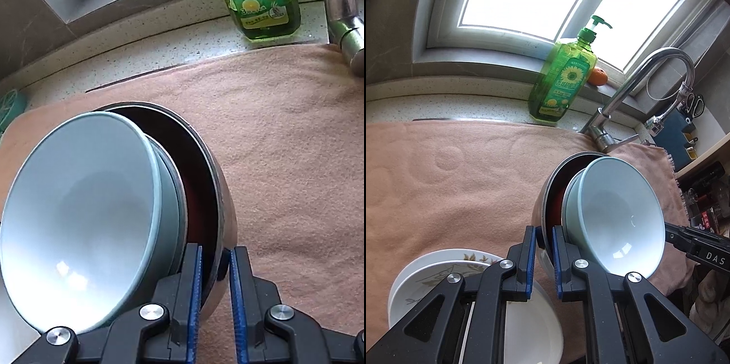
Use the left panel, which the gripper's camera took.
Prompt: how far past the spot at pixel (253,297) is the steel bowl at (217,191), depth-wise
[1] 38 mm [2] 18 mm [3] 26 mm [4] 56 mm
Response: [1]

Prompt: Camera distance of the spot at pixel (18,78)?
[1] 607 mm [2] 995 mm
Response: [1]

Prompt: Please compare the spot at pixel (70,230) and the spot at pixel (241,214) and say which is nearer to the camera.
[1] the spot at pixel (70,230) [2] the spot at pixel (241,214)
Response: [1]

Prompt: How far away does the spot at pixel (145,48) sit from the point where this was shot?
[1] 465 mm [2] 129 mm [3] 245 mm
Response: [1]

Prompt: camera distance: the spot at pixel (120,176) less than the spot at pixel (50,88)?
[1] No [2] Yes
Response: [2]

